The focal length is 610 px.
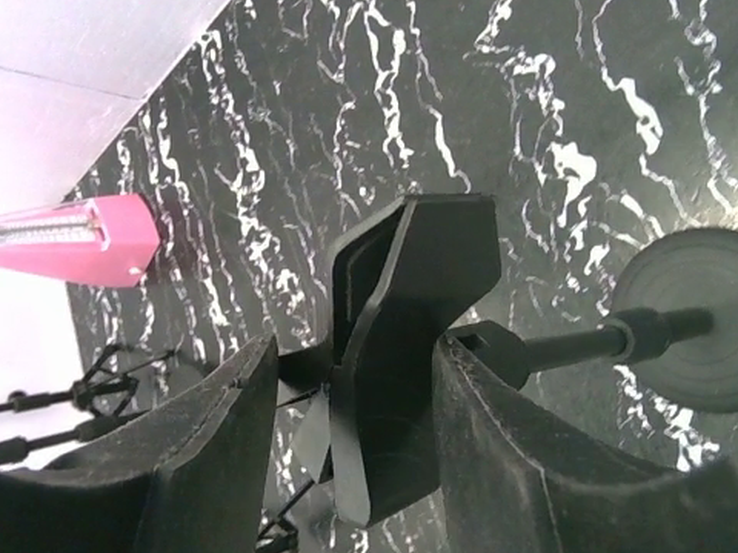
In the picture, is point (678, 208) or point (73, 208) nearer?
point (678, 208)

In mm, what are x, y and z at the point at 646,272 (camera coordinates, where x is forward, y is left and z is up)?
(385, -177, 3)

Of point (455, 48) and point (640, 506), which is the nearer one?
point (640, 506)

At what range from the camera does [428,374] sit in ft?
0.510

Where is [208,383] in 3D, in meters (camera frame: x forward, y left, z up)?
(0.108, 0.029, -0.019)

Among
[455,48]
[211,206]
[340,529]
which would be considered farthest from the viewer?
[211,206]

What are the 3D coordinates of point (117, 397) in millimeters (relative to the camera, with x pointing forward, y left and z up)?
(875, 368, -176)

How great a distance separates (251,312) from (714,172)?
0.464 m

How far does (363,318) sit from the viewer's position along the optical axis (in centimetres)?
14.6

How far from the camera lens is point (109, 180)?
34.35 inches

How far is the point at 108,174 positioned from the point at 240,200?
1.067 feet

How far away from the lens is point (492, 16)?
0.450 meters

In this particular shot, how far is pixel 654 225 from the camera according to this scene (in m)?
0.383

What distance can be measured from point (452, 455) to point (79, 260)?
734 mm

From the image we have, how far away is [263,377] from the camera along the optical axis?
12.5 cm

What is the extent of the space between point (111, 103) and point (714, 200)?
0.716m

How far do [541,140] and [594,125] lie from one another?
38 mm

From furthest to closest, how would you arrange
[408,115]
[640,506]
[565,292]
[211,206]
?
1. [211,206]
2. [408,115]
3. [565,292]
4. [640,506]

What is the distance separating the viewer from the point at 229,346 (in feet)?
2.272

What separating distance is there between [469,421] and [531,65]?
389mm

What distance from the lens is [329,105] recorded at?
568 mm

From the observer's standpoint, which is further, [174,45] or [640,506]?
[174,45]

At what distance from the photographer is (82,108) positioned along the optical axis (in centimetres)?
77.7
